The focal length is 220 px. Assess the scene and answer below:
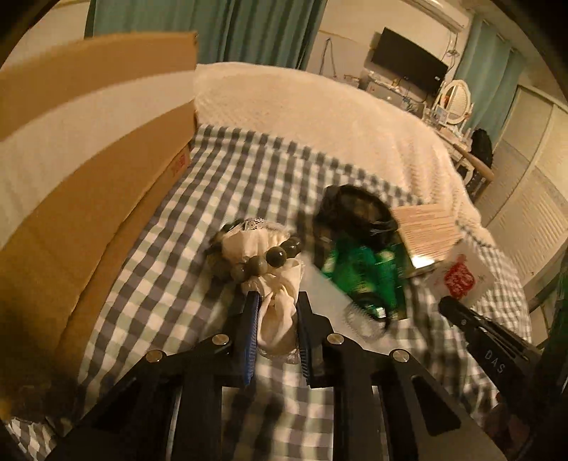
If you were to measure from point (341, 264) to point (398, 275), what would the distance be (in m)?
0.053

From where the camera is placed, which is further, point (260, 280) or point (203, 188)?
point (203, 188)

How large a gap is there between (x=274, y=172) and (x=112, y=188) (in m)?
0.171

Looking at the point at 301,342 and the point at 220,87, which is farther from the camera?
the point at 220,87

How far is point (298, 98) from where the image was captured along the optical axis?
0.306 m

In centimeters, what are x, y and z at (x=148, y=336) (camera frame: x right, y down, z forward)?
(-7.4, 5.5, 10.4)

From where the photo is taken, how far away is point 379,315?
0.493 ft

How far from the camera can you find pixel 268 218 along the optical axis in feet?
0.636

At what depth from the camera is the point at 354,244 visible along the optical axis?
0.551ft

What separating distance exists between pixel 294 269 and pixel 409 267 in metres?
0.128

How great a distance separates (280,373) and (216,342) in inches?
2.54

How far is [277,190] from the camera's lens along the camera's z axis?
217 mm

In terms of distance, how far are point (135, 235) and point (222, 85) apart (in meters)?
0.309

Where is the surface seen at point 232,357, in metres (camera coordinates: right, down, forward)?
(-0.016, 0.042, 0.071)

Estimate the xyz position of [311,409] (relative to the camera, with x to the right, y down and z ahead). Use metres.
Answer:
(0.022, 0.101, 0.103)

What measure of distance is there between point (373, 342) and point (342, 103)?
1.280 ft

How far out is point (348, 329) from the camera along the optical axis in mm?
144

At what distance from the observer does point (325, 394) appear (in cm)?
11.1

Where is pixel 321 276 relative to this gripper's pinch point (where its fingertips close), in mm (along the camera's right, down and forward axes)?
(35, -9, 32)

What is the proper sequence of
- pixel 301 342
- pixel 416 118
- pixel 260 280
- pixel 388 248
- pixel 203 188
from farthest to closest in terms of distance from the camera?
pixel 416 118 > pixel 203 188 > pixel 388 248 > pixel 260 280 > pixel 301 342

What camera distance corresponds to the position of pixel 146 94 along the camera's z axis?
0.292 ft

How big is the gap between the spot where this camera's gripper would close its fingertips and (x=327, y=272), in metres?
0.053

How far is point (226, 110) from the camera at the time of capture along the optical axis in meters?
0.273

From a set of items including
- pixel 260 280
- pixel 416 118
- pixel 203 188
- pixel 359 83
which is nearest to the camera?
pixel 260 280

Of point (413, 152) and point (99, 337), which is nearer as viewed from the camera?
point (99, 337)

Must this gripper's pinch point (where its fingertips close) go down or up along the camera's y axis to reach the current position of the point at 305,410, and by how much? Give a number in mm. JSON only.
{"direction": "down", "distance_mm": 66}

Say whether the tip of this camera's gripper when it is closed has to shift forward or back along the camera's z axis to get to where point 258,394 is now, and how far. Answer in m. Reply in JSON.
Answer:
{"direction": "back", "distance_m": 0.027}
